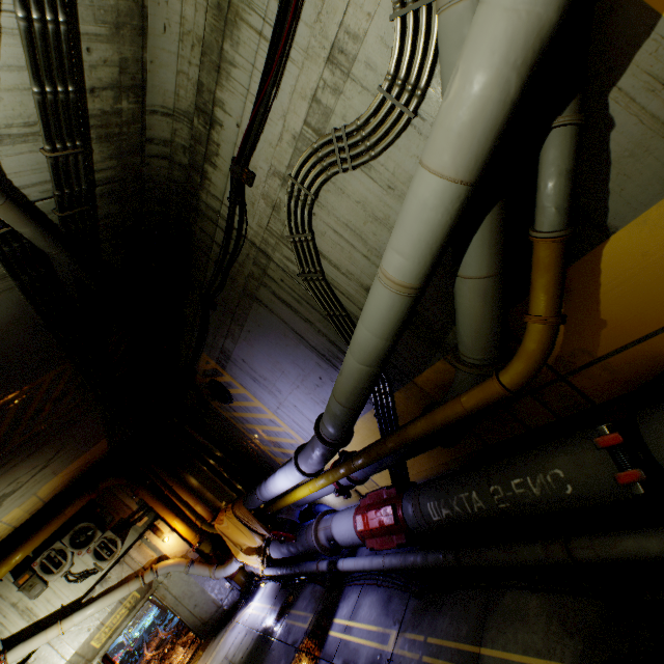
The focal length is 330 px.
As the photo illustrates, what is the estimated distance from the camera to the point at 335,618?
6.02 metres

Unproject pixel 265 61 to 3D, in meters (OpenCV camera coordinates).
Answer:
(-0.73, -2.94, 3.61)

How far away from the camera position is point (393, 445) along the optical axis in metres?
4.55

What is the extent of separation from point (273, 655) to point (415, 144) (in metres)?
9.62

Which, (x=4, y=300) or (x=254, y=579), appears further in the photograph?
(x=254, y=579)

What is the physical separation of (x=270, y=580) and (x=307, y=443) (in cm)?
714

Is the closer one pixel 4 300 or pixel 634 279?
pixel 634 279

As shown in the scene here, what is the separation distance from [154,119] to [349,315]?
3842mm

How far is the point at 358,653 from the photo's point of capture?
16.1 ft

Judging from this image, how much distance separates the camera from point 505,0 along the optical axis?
5.74 ft

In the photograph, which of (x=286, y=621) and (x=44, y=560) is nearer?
(x=286, y=621)

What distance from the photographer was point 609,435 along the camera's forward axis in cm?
273

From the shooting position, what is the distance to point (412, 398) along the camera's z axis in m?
5.43

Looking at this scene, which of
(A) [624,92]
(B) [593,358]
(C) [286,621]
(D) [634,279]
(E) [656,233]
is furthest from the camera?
(C) [286,621]

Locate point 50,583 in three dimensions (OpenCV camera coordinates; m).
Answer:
(-8.87, 7.92, 10.45)

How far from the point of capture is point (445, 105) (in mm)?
2168

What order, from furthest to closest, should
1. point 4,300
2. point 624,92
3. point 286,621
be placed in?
point 286,621 → point 4,300 → point 624,92

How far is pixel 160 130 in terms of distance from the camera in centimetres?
472

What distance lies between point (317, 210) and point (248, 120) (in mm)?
1384

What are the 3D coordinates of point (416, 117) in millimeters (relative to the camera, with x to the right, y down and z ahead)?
(836, -2117, 3281)

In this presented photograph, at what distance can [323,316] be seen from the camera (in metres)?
5.44

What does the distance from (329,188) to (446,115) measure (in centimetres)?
216

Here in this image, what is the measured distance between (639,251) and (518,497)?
2735 mm
